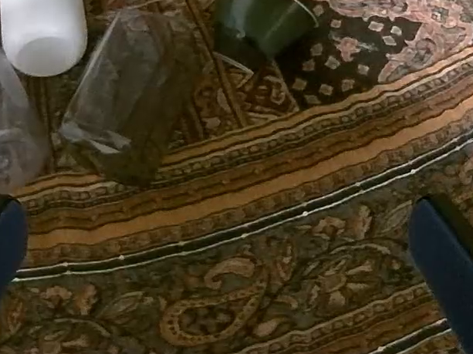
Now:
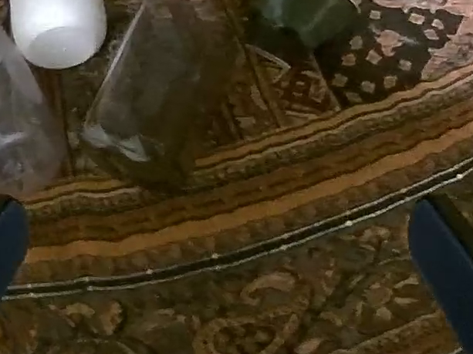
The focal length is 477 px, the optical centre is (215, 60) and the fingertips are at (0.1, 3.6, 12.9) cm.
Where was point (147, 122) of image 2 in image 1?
[121, 124]
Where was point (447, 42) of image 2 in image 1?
[404, 47]
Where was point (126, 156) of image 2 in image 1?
[99, 151]
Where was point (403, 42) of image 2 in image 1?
[361, 48]
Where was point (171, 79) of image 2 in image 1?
[144, 85]
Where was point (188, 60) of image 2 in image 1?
[157, 67]
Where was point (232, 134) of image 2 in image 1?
[198, 134]
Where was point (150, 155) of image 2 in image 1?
[122, 152]
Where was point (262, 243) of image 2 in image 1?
[224, 231]
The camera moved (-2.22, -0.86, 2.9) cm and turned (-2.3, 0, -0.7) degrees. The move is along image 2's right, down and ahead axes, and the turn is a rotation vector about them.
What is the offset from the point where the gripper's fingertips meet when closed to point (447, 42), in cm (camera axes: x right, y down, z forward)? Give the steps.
In image 1: (404, 47)
Lens distortion: too large to triangulate
Estimated depth ~ 31.2 cm
Right of the camera ~ 16.5 cm
Down from the camera ~ -1.4 cm
From the fingertips = (right, down, depth) - fingertips = (16.5, -1.4, 31.2) - (0.1, 3.6, 12.9) = (16.4, -5.0, 18.3) cm
Between the fingers? no
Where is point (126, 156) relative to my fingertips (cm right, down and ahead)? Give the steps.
In image 1: (99, 151)
Lens distortion: too large to triangulate
Estimated depth ~ 22.6 cm
Right of the camera ~ -4.4 cm
Down from the camera ~ 4.7 cm
From the fingertips = (right, down, depth) - fingertips = (-4.4, 4.7, 22.6) - (0.1, 3.6, 12.9) = (-4.5, 1.1, 9.7) cm
Between the fingers? no
